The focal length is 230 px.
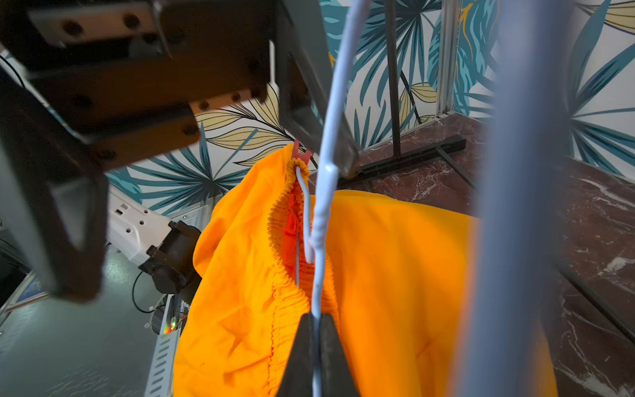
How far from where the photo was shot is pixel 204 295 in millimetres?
218

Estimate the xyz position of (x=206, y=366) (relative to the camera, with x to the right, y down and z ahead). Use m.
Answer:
(-0.091, 0.128, 0.190)

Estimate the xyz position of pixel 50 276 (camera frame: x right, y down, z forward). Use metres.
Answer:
(-0.066, 0.018, 0.057)

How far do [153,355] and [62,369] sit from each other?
179 mm

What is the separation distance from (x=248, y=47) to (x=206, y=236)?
19.9 centimetres

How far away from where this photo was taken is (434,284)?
0.634ft

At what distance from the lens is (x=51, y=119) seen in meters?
0.088

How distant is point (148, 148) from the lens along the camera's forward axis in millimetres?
121

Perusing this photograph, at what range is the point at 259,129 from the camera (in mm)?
628

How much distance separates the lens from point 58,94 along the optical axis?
9.2cm

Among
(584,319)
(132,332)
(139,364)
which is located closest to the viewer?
(584,319)

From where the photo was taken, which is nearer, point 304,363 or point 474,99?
point 304,363

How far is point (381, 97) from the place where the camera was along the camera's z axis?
685mm

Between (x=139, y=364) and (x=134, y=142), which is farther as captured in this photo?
(x=139, y=364)

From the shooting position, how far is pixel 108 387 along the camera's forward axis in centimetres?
36.6

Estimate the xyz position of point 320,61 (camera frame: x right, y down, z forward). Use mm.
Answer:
(1, -55, 99)

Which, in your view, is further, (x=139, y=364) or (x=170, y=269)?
(x=139, y=364)

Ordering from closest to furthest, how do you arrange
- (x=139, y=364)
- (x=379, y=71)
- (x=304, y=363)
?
(x=304, y=363) < (x=139, y=364) < (x=379, y=71)

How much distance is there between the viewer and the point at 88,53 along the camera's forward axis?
0.092 meters

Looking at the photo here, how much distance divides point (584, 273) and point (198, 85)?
489mm

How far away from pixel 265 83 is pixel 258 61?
1.5 cm

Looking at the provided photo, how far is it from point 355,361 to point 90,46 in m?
0.207

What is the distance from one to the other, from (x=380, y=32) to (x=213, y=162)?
549mm
